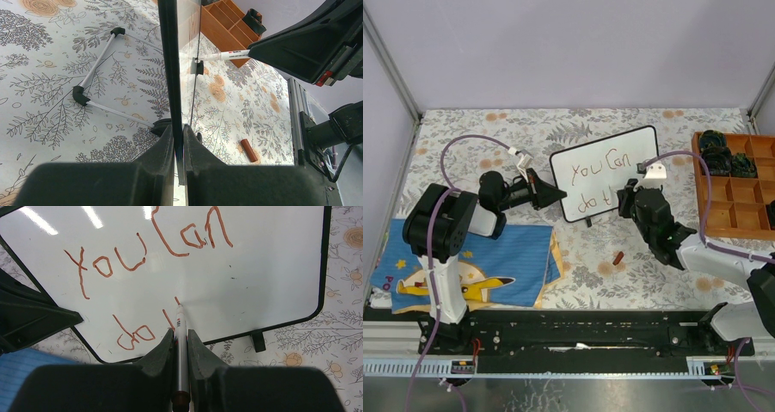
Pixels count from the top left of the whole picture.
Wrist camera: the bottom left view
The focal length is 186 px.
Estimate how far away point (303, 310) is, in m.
0.21
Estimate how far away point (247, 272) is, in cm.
19.2
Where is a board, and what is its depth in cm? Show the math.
Pixel: (265, 270)
Edges: (35, 283), (323, 283)
Apparent span = 323 - 35 = 288 px
Physical span ~ 31.4 cm
Distance from the camera = focal length * physical span / apparent span = 186 * 31.4 / 288 = 20.3 cm
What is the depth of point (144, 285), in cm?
20.3
